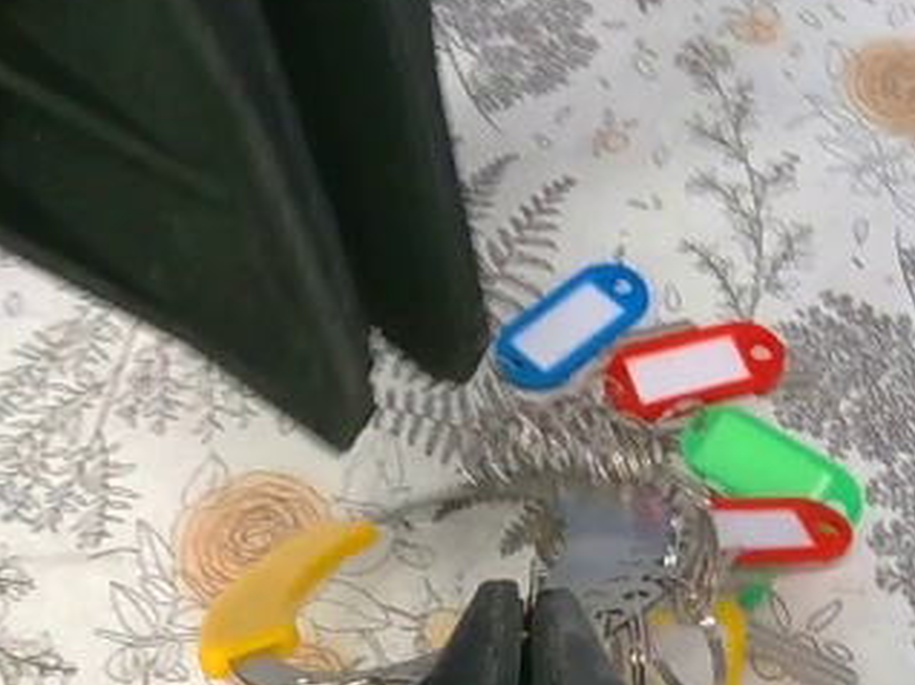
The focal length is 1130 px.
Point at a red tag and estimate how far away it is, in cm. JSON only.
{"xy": [686, 369], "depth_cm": 29.2}
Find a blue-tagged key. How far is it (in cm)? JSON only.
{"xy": [576, 320], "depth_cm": 30.1}
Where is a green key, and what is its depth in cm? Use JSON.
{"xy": [738, 450], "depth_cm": 28.3}
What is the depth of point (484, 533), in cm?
27.7
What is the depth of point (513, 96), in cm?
34.4
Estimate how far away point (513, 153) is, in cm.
33.3
